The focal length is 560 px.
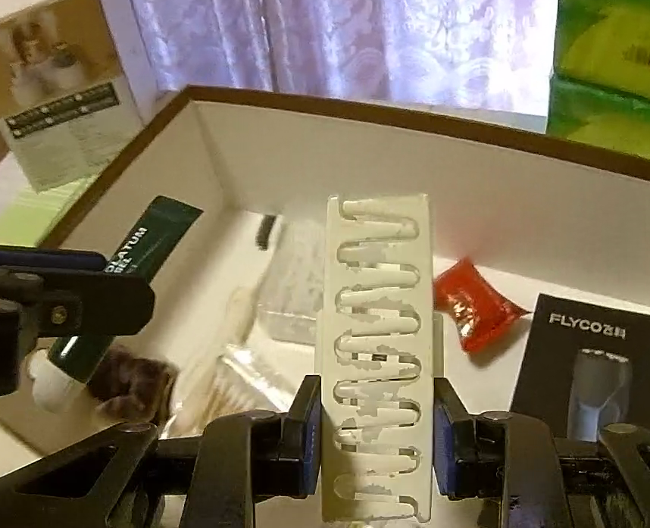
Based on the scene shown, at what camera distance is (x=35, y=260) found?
15.8cm

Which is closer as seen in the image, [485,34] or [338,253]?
[338,253]

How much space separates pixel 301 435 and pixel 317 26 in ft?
4.48

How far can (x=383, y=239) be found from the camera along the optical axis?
128 millimetres

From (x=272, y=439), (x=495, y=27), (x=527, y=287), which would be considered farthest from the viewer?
(x=495, y=27)

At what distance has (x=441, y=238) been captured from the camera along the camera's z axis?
365 millimetres

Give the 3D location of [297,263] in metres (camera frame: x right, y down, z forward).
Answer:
(-0.018, 0.000, 0.372)

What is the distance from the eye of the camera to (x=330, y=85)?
4.724 feet

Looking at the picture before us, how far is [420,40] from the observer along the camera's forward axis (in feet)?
4.29

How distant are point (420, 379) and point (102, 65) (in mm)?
417

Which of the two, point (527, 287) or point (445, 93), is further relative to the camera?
point (445, 93)

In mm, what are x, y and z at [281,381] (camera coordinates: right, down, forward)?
(-27, 70, 335)

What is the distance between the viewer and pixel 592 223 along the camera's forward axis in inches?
11.71

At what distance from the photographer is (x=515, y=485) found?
0.07 metres

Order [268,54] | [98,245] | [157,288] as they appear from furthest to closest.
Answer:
[268,54]
[157,288]
[98,245]

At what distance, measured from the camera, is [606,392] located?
25.2 centimetres

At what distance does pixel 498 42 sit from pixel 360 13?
341 millimetres

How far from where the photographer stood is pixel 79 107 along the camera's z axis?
452 mm

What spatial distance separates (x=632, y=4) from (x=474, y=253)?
0.652 ft

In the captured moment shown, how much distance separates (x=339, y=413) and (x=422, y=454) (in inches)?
0.80

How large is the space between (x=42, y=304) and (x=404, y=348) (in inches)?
3.47

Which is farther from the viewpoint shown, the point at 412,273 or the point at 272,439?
the point at 412,273

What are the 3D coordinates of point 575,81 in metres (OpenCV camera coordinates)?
(0.175, -0.130, 0.359)
